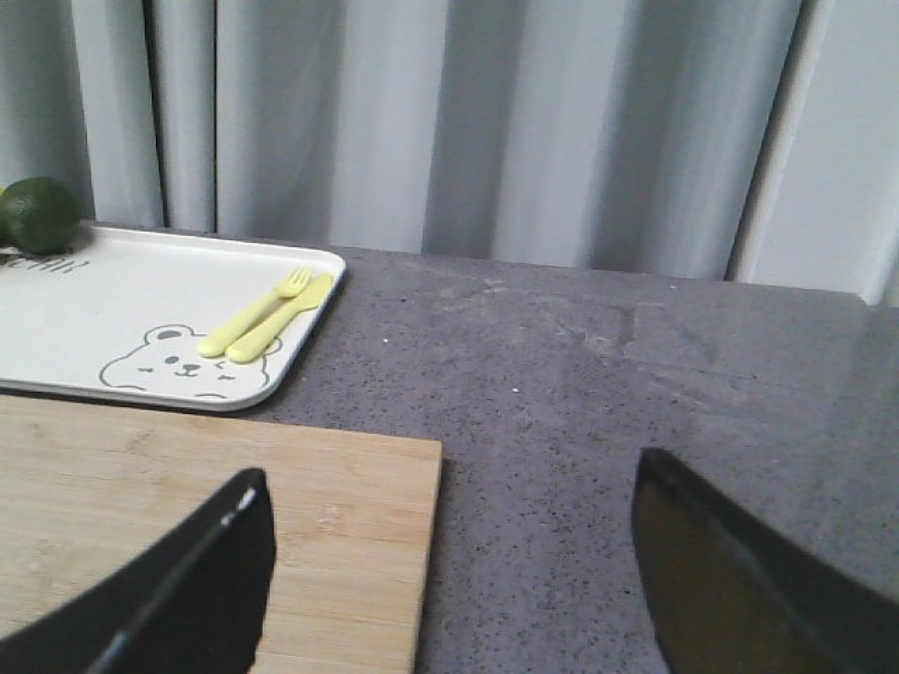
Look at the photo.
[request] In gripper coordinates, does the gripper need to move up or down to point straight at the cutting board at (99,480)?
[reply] Down
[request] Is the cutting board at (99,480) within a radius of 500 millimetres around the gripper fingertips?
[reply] Yes
